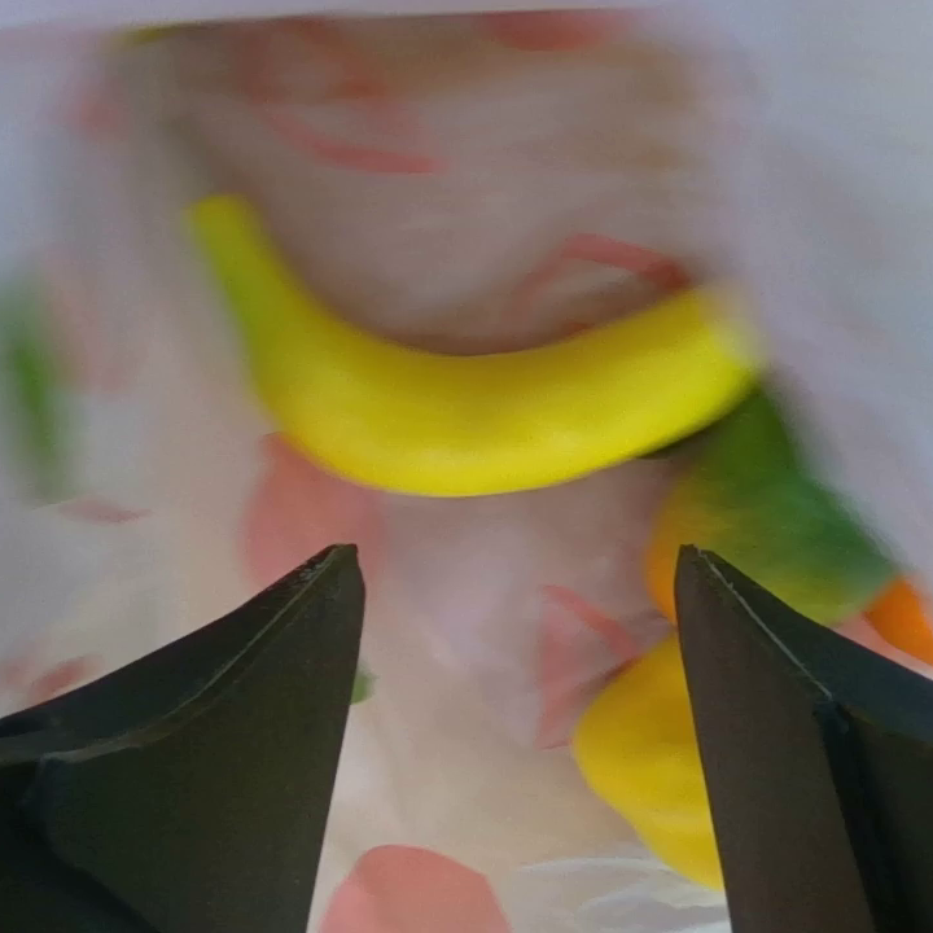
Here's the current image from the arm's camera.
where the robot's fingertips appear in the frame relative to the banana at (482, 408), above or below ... Below.
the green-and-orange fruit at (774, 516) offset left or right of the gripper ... Right: 7.4 centimeters.
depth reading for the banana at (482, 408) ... 21.2 centimeters.
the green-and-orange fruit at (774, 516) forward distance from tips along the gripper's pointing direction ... 6.1 centimeters.
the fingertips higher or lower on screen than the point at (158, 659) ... Higher.
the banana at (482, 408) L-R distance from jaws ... Left: 1.0 centimeters.
